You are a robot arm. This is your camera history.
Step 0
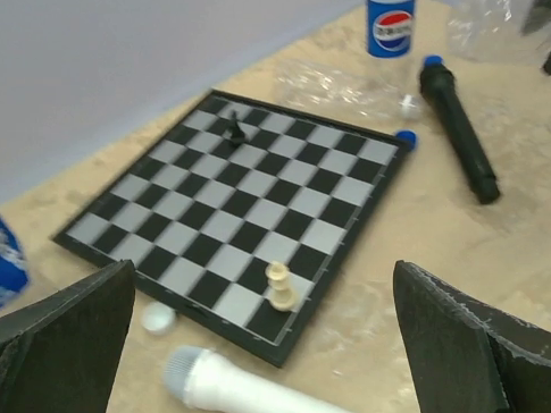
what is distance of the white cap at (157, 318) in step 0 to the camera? 0.435 m.
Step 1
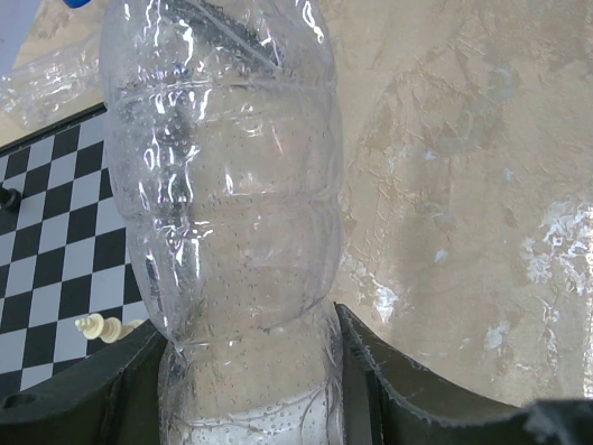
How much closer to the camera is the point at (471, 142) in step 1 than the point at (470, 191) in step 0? 0.185 m.
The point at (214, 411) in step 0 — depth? 0.381 m.
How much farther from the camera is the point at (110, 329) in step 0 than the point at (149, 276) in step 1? 0.039 m.
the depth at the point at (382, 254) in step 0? 0.461 m.
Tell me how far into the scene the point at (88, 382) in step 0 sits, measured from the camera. 0.115 m.
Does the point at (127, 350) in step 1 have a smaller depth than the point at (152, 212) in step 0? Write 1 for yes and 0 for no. 1
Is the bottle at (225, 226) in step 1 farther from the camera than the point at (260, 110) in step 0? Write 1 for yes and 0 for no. 0
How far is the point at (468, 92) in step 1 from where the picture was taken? 0.330 m.
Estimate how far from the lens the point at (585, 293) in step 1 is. 0.252 m.
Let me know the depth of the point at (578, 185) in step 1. 0.276 m.
